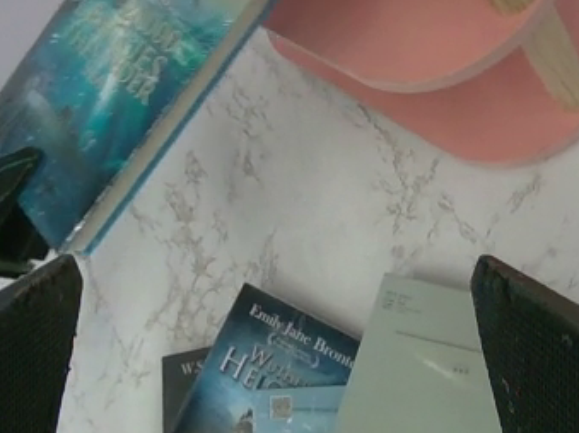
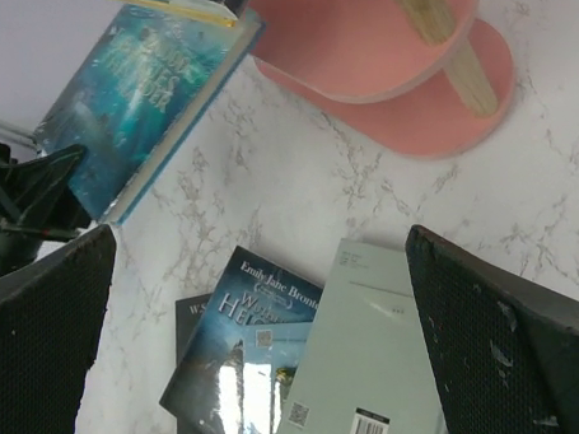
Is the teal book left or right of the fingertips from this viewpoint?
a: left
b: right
a
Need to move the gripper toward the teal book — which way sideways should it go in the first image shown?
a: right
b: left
b
